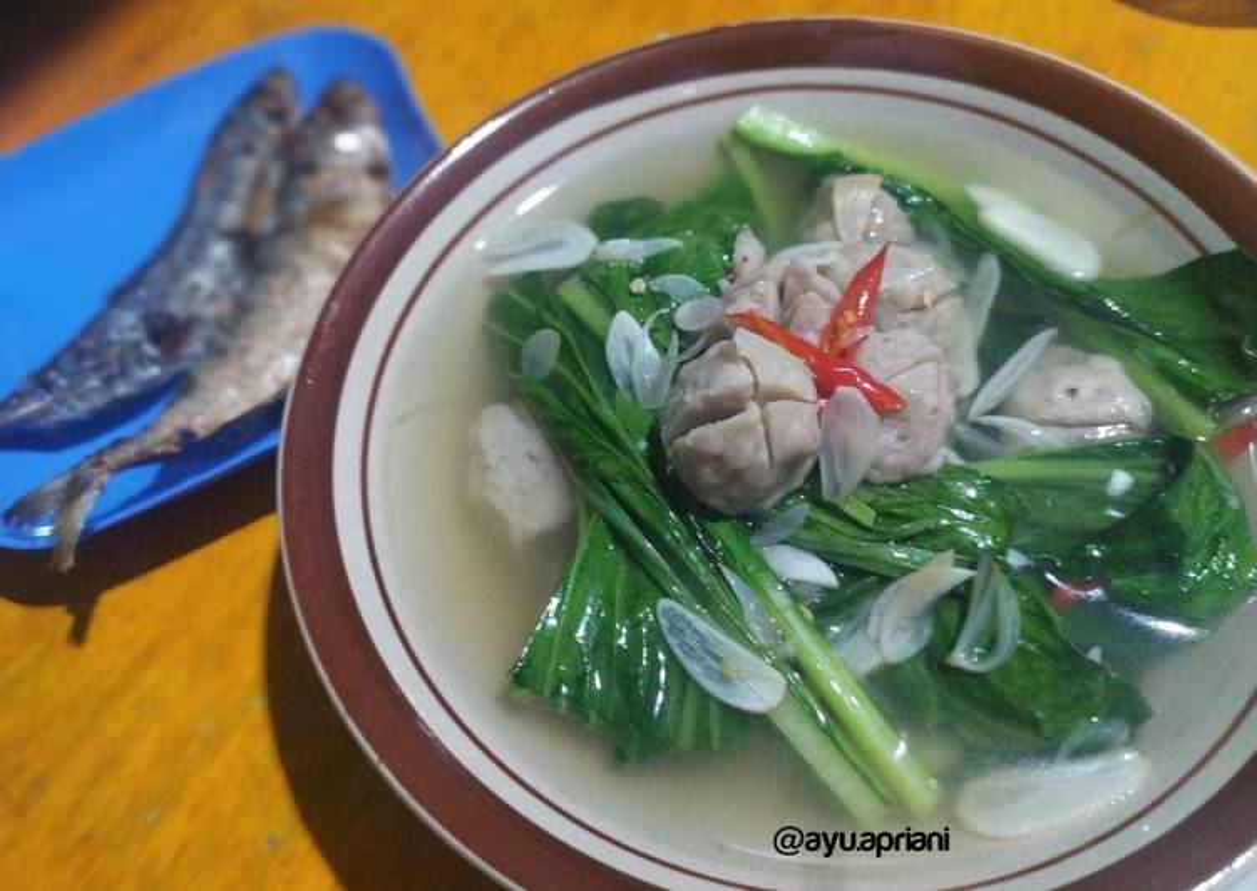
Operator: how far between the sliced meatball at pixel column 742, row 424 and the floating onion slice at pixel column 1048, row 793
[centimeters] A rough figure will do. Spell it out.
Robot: Nine centimetres.
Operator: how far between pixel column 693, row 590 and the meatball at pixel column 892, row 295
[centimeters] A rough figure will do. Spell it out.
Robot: Eight centimetres.
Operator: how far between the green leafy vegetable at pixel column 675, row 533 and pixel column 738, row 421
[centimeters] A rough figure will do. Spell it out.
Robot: Three centimetres.
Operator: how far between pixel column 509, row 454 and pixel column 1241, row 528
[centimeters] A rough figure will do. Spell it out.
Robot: Fifteen centimetres.
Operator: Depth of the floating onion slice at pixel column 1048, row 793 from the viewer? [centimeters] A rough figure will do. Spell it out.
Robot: Twenty-eight centimetres.
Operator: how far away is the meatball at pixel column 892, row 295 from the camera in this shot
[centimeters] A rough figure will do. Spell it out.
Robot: Thirty-two centimetres.
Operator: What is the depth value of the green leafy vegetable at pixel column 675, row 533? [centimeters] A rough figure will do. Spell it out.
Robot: Thirty-one centimetres.
